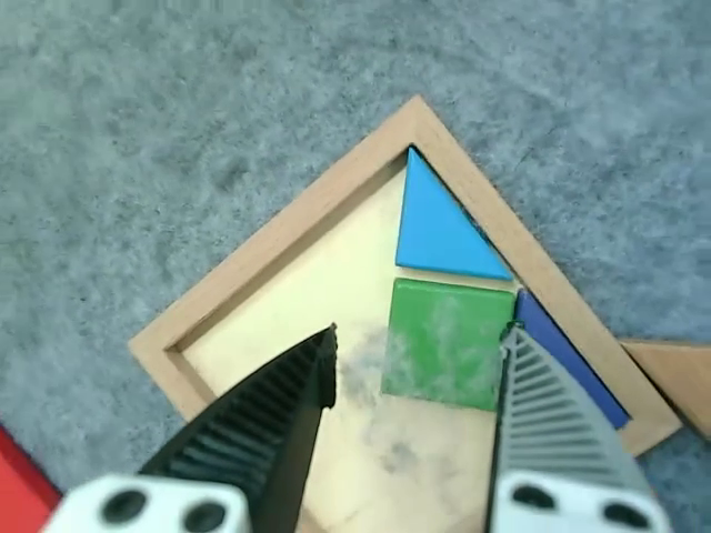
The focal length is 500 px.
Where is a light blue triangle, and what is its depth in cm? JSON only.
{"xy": [440, 241], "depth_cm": 14.2}
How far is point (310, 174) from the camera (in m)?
0.155
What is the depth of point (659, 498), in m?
0.149
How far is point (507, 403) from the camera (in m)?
0.097
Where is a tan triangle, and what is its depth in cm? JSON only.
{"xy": [678, 365], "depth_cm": 13.6}
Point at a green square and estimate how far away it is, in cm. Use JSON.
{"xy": [442, 358], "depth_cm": 14.2}
